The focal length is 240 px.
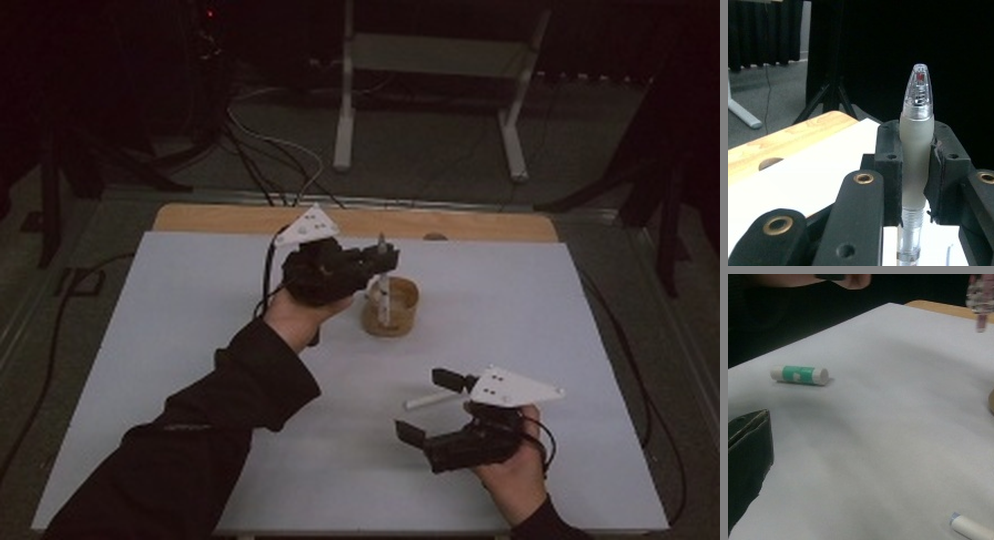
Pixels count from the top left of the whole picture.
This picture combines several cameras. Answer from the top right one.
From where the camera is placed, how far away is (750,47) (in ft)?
7.125

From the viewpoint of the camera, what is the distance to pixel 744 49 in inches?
83.80

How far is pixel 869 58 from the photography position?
1310mm

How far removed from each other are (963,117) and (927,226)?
0.823 meters

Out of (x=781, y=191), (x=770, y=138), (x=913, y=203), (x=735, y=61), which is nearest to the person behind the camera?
(x=913, y=203)

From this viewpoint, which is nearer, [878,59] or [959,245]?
[959,245]

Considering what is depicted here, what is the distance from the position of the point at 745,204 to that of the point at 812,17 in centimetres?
124.7

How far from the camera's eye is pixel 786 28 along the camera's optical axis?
2275 mm

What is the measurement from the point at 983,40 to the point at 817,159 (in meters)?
0.858

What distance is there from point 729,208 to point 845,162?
0.187 m

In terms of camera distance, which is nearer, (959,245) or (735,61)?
(959,245)

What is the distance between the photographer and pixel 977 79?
3.171 ft

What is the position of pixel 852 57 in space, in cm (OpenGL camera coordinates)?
(-4.3, 43.3, -138.7)

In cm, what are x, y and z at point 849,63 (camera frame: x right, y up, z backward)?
(-6.3, 40.3, -141.7)

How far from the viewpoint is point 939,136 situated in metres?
0.091

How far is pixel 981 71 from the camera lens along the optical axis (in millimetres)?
951

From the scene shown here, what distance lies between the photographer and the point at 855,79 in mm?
1416
